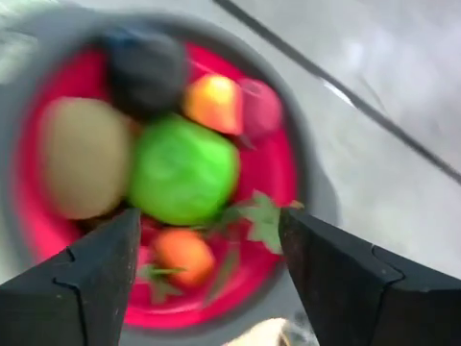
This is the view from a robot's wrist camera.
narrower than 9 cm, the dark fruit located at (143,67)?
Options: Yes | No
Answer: Yes
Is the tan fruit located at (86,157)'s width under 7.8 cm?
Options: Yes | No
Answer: Yes
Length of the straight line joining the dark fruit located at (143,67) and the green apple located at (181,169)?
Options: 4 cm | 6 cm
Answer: 6 cm
